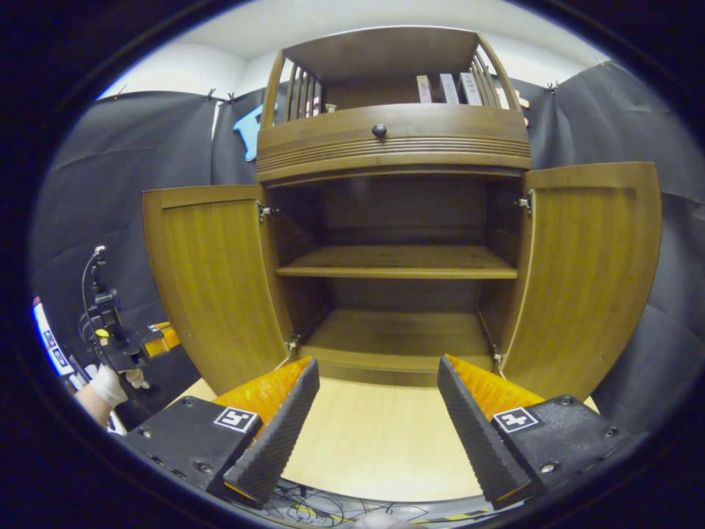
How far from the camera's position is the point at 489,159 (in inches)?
12.93

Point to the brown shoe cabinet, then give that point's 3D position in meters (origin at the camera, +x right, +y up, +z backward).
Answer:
(393,144), at (0.070, 0.251, -0.374)

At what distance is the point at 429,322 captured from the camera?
0.759 metres

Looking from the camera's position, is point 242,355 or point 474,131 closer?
point 474,131

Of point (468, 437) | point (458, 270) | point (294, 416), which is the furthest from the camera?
point (458, 270)

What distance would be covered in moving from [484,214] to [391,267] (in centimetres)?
45.3

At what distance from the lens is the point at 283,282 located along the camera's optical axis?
61.3cm

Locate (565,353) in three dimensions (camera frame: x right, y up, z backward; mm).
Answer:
(309, -148, -213)

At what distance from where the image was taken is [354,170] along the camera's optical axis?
41.4 cm

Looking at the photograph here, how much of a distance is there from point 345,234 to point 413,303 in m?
0.393

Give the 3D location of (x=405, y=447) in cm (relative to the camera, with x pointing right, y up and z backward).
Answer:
(9.8, -44.2, -34.2)

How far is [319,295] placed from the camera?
83.5 cm

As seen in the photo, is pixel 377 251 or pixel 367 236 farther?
pixel 367 236

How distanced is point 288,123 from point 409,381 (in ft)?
2.584

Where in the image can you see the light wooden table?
(376, 441)

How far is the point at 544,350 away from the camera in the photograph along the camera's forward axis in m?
0.272

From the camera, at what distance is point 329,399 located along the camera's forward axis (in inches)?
21.02

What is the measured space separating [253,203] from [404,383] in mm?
649

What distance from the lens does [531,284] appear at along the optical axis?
1.104ft
